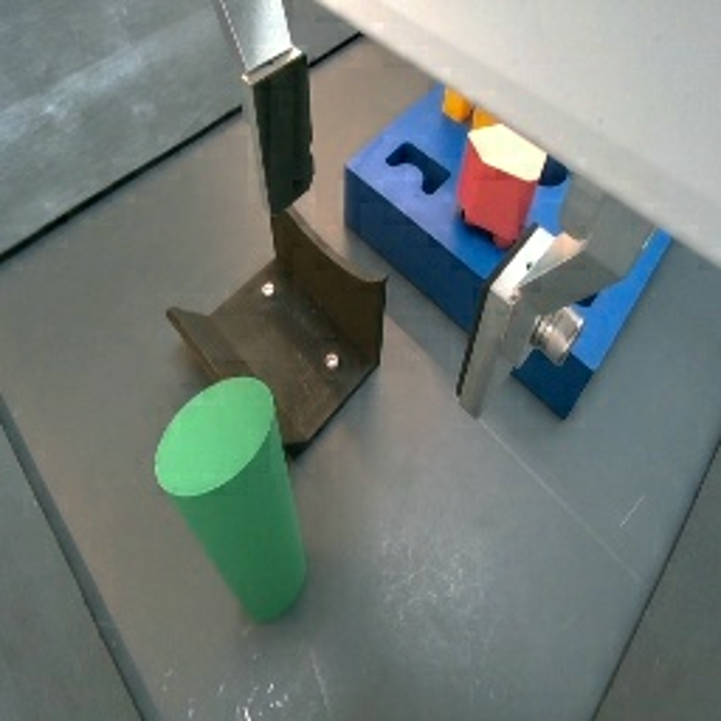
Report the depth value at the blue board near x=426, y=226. 34.0 centimetres
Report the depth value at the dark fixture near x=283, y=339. 34.5 centimetres
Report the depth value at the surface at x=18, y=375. 33.8 centimetres
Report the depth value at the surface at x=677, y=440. 31.8 centimetres
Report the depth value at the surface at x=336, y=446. 31.5 centimetres
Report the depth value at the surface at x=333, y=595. 27.1 centimetres
